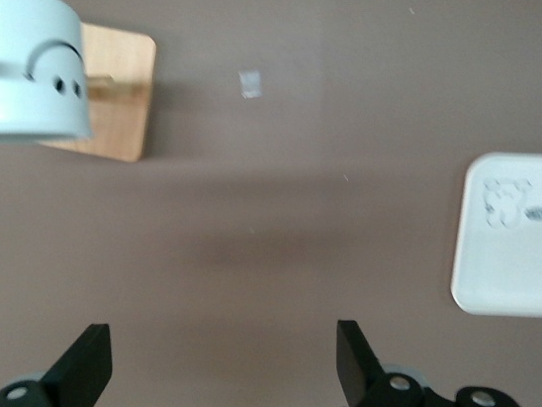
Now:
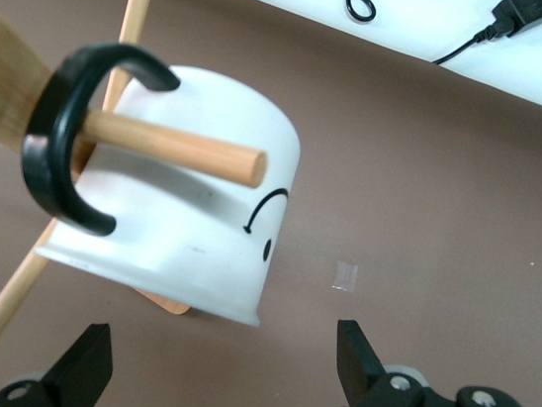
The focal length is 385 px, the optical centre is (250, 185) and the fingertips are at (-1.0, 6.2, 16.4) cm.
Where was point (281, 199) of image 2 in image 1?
[60, 49]
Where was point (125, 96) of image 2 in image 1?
out of view
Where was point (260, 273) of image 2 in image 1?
[58, 100]
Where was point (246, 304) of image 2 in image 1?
[45, 119]
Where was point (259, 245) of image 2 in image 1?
[47, 85]
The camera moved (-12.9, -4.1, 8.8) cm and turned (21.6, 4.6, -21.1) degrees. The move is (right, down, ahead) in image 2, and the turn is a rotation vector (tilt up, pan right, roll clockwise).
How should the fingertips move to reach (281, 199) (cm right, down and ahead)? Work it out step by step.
Match in image 1: (60, 49)
Lens distortion: small
Corrected for the turn = (60, 49) rotated by (-21.6, -4.6, 21.1) degrees = (73, 134)
Shift in x = 73 - 281 = -208 px
Pixels from centre = 73 - 250 = -177 px
Depth = (focal length * move right - pixels from centre * move ahead) / shift = (385 * (-12.9) - (-177) * 8.8) / (-208) = (-4966.5 - (-1557.6)) / (-208) = -3408.9 / (-208) = 16.4 cm
Right of the camera = (x - centre x) * depth / focal length = (281 - 250) * 16.4 / 385 = 1.3 cm
Down from the camera = (y - centre y) * depth / focal length = (199 - 185) * 16.4 / 385 = 0.6 cm
Offset = (right, down, depth) - fingertips = (1.3, 0.6, 16.4) - (-1.0, 6.2, 16.4) = (2.3, -5.6, 0.0) cm
If I closed now, would that point be between the fingertips? no
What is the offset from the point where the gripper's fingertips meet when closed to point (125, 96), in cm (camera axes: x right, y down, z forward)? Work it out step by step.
Match in image 1: out of view, so can't triangulate
Depth ~ 15.3 cm
Right of the camera = (x - centre x) * depth / focal length = (125 - 250) * 15.3 / 385 = -5.0 cm
Down from the camera = (y - centre y) * depth / focal length = (96 - 185) * 15.3 / 385 = -3.5 cm
Offset = (right, down, depth) - fingertips = (-5.0, -3.5, 15.3) - (-1.0, 6.2, 16.4) = (-4.0, -9.7, -1.1) cm
If I closed now, would that point be between the fingertips? no
